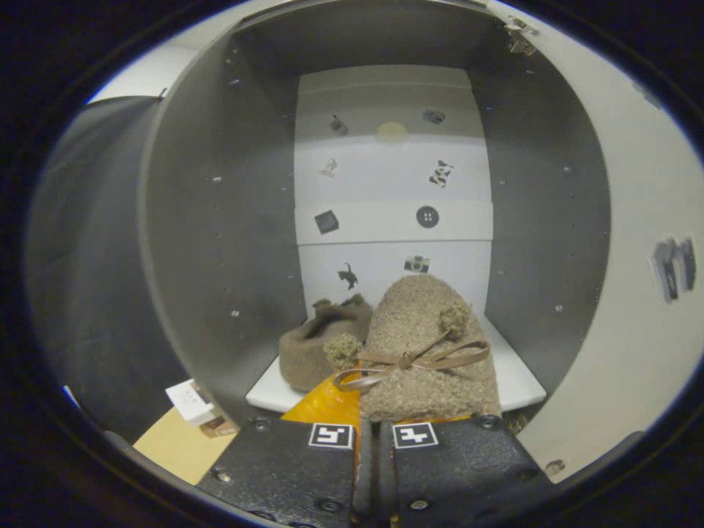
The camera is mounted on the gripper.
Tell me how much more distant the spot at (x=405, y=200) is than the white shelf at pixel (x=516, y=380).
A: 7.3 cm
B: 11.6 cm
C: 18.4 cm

C: 18.4 cm

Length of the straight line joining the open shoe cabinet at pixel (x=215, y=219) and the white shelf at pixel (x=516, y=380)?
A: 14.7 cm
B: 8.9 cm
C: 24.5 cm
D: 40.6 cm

D: 40.6 cm

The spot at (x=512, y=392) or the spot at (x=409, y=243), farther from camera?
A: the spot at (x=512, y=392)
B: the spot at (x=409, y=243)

B: the spot at (x=409, y=243)

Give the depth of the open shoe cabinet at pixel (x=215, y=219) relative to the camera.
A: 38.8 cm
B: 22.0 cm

B: 22.0 cm

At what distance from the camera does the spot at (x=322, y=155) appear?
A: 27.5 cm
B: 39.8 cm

B: 39.8 cm

